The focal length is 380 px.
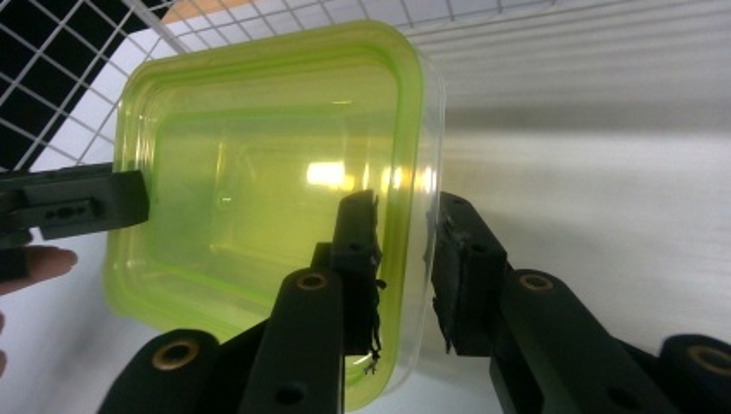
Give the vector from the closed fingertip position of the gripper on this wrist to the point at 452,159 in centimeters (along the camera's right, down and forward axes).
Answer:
(3.1, -2.8, 5.7)

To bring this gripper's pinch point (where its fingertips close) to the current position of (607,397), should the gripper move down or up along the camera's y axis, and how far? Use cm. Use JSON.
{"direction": "down", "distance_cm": 1.8}

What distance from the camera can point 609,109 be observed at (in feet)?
0.489

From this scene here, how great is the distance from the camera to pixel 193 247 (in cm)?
17.1

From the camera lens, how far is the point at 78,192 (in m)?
0.138

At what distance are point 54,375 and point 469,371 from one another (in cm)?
26.2

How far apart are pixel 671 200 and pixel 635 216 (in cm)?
1.2

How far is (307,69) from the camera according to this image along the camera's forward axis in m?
0.142

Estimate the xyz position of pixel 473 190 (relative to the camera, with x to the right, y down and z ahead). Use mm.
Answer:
(46, -7, 158)

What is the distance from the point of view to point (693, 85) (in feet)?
0.457

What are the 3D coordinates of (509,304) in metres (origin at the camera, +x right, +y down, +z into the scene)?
(0.026, 0.018, 0.067)

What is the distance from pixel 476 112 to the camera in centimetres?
17.6

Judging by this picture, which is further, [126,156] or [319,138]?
[126,156]

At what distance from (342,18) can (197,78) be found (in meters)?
0.145

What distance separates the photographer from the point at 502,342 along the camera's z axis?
2.79 inches

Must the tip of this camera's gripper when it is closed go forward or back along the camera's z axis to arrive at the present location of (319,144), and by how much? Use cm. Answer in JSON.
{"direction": "forward", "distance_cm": 3.5}

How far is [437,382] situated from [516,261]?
2.15 inches

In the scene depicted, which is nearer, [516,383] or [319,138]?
[516,383]

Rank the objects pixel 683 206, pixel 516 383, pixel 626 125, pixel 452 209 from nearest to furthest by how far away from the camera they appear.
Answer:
pixel 516 383
pixel 452 209
pixel 683 206
pixel 626 125

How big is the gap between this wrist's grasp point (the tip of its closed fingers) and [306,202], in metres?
0.052

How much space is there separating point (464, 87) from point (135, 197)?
0.533 ft

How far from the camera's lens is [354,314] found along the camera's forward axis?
7.7cm

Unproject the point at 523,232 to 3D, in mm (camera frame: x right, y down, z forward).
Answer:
(60, 10, 141)

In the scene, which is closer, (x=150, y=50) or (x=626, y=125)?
(x=626, y=125)

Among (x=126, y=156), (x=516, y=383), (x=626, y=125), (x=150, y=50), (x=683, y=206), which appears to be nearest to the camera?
(x=516, y=383)

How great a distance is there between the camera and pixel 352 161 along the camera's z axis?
0.439ft
